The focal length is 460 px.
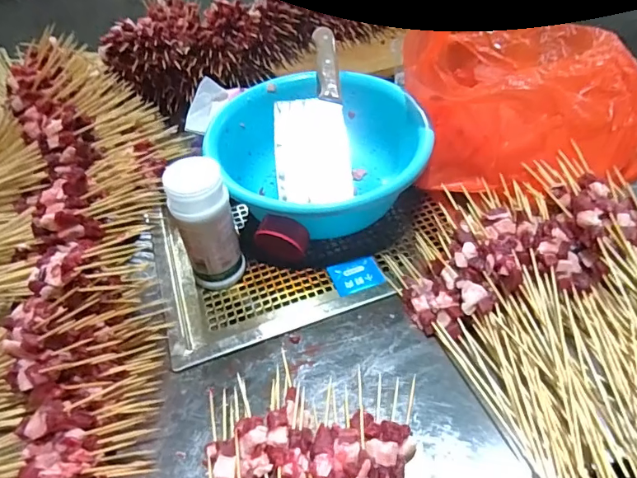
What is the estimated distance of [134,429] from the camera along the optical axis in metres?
0.42

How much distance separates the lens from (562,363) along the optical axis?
0.42m

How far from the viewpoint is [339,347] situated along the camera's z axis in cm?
49.0

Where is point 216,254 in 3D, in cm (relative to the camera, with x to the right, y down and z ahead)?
(-11.6, 1.7, 52.3)

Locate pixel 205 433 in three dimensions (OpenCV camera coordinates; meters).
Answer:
(-0.108, 0.186, 0.440)

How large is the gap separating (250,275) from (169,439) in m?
0.21

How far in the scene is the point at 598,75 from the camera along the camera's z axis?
1.669 feet

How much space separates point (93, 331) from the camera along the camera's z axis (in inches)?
17.60

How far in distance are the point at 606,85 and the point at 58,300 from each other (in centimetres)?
60.0

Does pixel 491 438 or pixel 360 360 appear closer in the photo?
pixel 491 438

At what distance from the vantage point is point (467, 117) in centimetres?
64.7

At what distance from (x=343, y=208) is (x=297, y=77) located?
0.24 metres

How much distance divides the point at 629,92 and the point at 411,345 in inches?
15.12

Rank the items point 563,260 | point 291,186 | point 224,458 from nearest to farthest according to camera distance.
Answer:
1. point 224,458
2. point 563,260
3. point 291,186

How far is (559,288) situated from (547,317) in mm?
33

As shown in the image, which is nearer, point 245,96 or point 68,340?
point 68,340

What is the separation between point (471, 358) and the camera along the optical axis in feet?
1.50

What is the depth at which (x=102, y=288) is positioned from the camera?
1.464 ft

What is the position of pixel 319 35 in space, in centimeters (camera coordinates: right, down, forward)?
(0.1, -30.0, 67.9)

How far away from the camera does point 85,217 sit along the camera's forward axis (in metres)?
0.46

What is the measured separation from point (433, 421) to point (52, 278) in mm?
374

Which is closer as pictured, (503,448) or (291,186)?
(503,448)

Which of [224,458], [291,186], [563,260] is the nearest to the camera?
[224,458]
